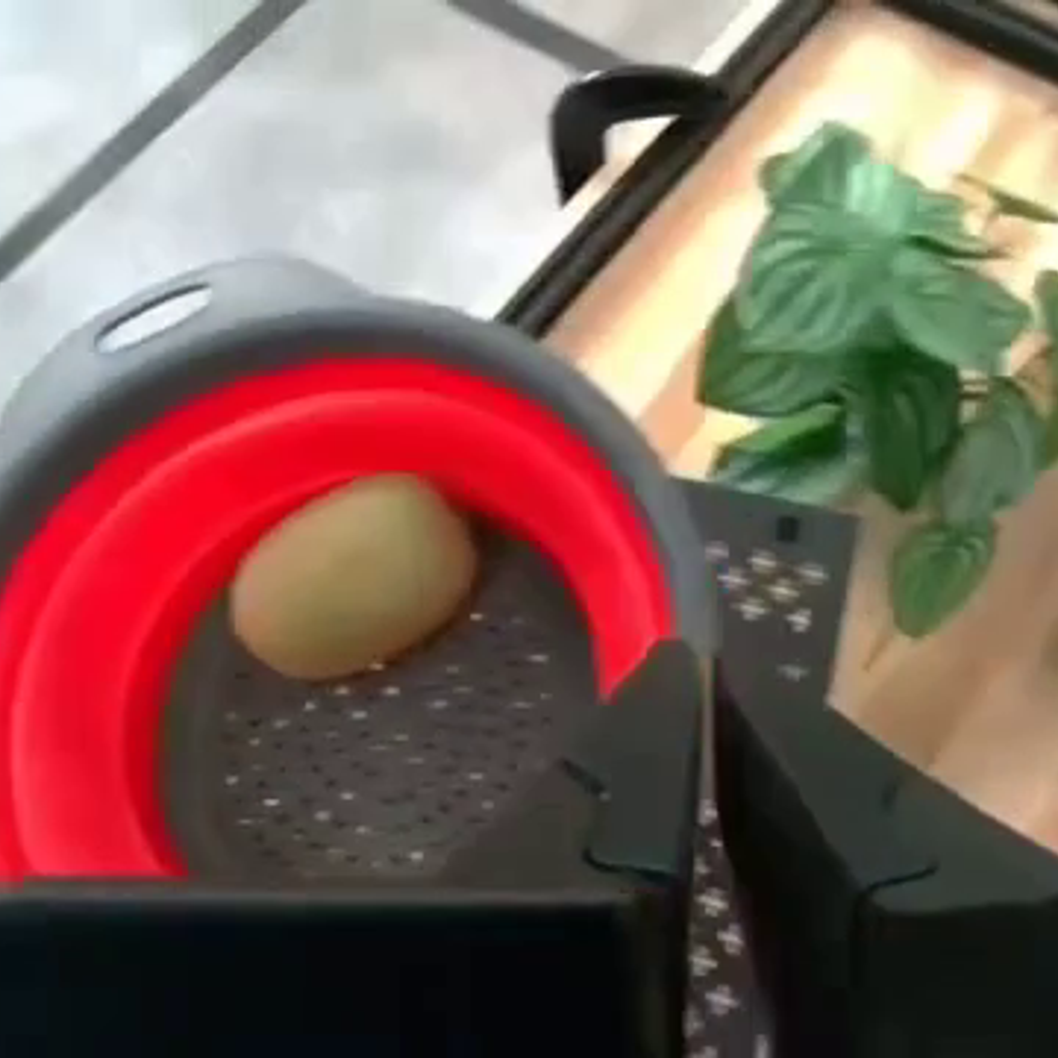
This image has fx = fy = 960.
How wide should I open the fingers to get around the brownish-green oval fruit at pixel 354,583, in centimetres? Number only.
4.9
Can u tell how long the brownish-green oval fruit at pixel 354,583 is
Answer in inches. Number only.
2.8
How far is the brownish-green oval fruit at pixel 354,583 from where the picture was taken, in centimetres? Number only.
26.1
